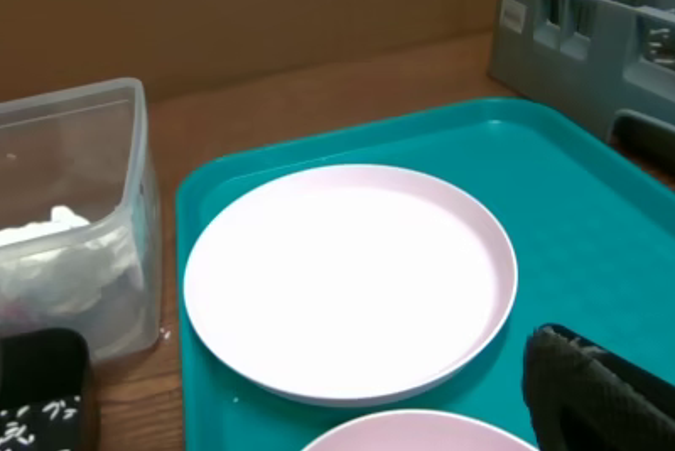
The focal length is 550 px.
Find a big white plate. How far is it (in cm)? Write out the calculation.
Location: (351, 271)
Edge pixels: (184, 285), (515, 285)
Span in the image = 515 - 184 = 331 px
True span: about 18.0 cm
Distance from the camera = focal length * true span / span in the image = 550 * 18.0 / 331 = 29.9 cm
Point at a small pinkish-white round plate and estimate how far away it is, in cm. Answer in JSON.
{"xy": [377, 428], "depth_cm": 20.1}
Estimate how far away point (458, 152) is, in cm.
42.4
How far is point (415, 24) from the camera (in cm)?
61.6
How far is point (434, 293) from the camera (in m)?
0.30
